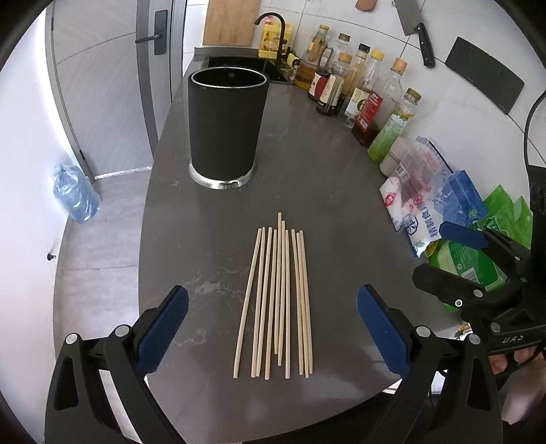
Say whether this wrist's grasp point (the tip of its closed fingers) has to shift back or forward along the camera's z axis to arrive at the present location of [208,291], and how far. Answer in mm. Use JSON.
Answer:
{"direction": "forward", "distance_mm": 107}

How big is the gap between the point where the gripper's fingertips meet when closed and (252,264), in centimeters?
13.7

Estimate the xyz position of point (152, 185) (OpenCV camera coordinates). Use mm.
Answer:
(-200, -71, 300)

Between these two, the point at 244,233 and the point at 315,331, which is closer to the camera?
the point at 315,331

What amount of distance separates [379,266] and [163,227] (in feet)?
1.082

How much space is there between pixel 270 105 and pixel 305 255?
443mm

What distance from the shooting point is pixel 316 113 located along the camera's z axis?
535mm

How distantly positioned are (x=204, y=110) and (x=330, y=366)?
34.7 centimetres

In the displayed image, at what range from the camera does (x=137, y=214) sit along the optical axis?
3.995 ft

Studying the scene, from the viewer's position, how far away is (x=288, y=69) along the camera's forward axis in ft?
2.505

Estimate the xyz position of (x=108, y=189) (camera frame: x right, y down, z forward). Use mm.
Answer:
(-1300, -308, 1256)

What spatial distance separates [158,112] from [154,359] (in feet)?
4.722

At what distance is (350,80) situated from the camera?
0.445 m

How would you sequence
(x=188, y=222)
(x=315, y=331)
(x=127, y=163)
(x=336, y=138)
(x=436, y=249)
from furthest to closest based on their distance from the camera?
(x=127, y=163), (x=336, y=138), (x=436, y=249), (x=188, y=222), (x=315, y=331)

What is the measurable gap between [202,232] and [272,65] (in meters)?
0.948

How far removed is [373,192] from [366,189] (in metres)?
0.017

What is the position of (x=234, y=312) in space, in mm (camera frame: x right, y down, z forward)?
(-46, 98, 231)

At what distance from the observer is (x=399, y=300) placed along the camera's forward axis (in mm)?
277

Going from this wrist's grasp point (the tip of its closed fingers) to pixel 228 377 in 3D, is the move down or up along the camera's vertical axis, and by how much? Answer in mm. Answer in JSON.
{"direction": "down", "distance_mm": 131}

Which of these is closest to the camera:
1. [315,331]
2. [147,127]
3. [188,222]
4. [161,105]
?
[315,331]

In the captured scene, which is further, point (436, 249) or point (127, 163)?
point (127, 163)

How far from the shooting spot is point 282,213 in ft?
1.047

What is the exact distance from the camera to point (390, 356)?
0.216 feet

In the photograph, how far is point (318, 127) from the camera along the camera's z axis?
1.601 feet

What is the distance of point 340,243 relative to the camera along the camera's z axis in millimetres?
311

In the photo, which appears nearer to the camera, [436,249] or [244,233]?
[244,233]

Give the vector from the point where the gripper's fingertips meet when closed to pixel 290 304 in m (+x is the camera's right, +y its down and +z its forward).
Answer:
(0.020, 0.058, 0.117)
